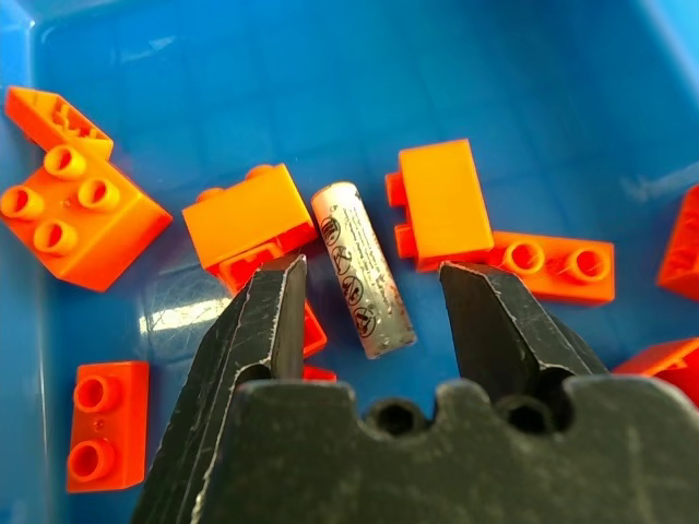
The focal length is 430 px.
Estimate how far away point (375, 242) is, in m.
0.111
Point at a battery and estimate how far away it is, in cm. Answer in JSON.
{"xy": [364, 270], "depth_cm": 10.7}
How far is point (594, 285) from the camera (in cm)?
10.2
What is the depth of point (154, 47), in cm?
15.1
